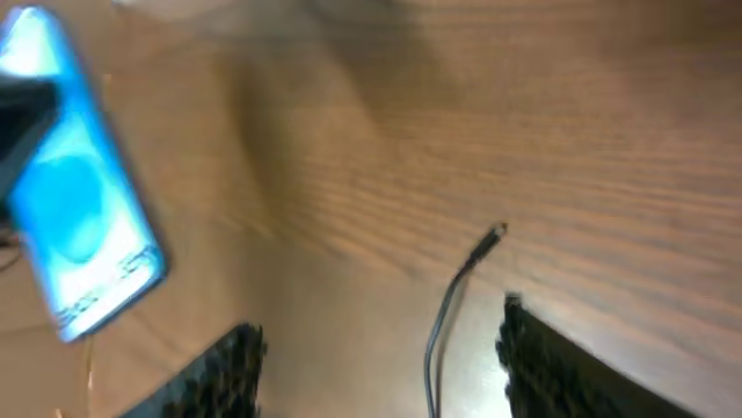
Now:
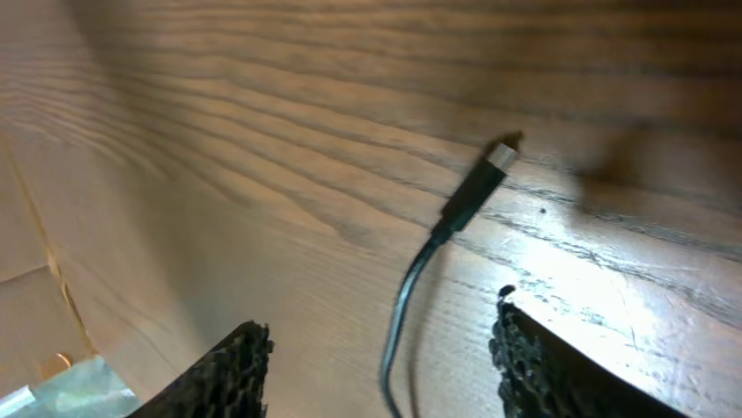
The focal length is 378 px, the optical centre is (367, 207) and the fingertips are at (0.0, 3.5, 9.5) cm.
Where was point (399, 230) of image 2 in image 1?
[442, 270]
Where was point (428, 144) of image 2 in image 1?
[463, 226]
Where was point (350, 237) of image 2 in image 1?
[412, 276]
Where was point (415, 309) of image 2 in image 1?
[448, 317]
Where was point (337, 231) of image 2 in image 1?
[405, 272]
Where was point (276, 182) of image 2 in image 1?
[369, 244]
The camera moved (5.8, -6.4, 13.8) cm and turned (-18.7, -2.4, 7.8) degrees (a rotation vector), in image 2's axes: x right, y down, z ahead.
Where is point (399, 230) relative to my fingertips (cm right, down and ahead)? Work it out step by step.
In image 1: (442, 270)
Lens distortion: small
With the camera's turn undone = (442, 270) rotated by (18.7, 2.4, -7.8) degrees = (458, 134)
Shift in y = 134 - 230 = -96 px
Pixels from centre = 134 - 207 = -73 px
Depth = (focal length · move down - pixels from centre · move ahead) / shift = (378 · (-6.4) - (-73) · 13.8) / (-96) = (-2419.2 - (-1007.4)) / (-96) = -1411.8 / (-96) = 14.7 cm
Right of the camera = (x - centre x) · depth / focal length = (399 - 367) · 14.7 / 378 = 1.2 cm
Down from the camera = (y - centre y) · depth / focal length = (230 - 207) · 14.7 / 378 = 0.9 cm
Offset = (right, down, depth) - fingertips = (1.2, 0.9, 14.7) - (0.0, 3.5, 9.5) = (1.2, -2.6, 5.2) cm
Would closing now pinch that exact spot? no
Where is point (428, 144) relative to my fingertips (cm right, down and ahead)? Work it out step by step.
In image 1: (463, 226)
Lens distortion: small
With the camera's turn undone = (463, 226) rotated by (18.7, 2.4, -7.8) degrees = (478, 84)
Shift in y = 84 - 144 = -60 px
Pixels from centre = 84 - 207 = -123 px
Depth = (focal length · move down - pixels from centre · move ahead) / shift = (378 · (-6.4) - (-123) · 13.8) / (-60) = (-2419.2 - (-1697.4)) / (-60) = -721.8 / (-60) = 12.0 cm
Right of the camera = (x - centre x) · depth / focal length = (428 - 367) · 12.0 / 378 = 1.9 cm
Down from the camera = (y - centre y) · depth / focal length = (144 - 207) · 12.0 / 378 = -2.0 cm
Offset = (right, down, depth) - fingertips = (1.9, -2.0, 12.0) - (0.0, 3.5, 9.5) = (1.9, -5.5, 2.5) cm
Would closing now pinch that exact spot? no
